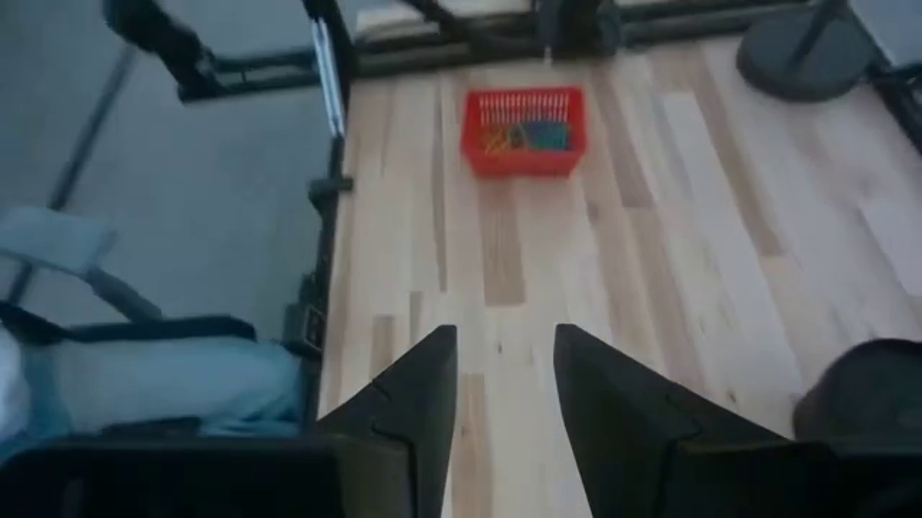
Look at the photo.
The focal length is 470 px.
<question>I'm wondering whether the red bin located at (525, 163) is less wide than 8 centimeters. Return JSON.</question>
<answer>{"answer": false}</answer>
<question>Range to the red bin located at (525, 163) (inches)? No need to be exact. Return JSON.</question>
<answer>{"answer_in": 23}</answer>
